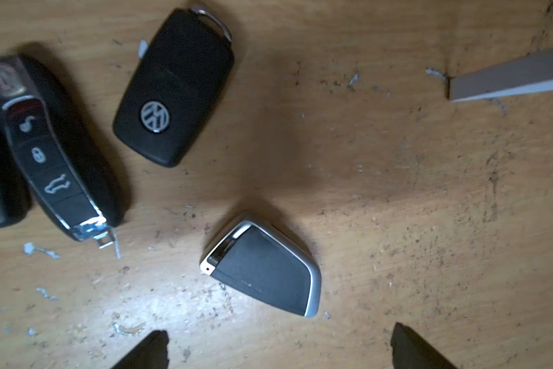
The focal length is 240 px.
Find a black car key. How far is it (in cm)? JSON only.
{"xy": [177, 82], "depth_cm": 10.6}
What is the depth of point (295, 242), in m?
0.149
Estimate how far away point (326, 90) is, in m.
0.133
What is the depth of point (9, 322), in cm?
13.0
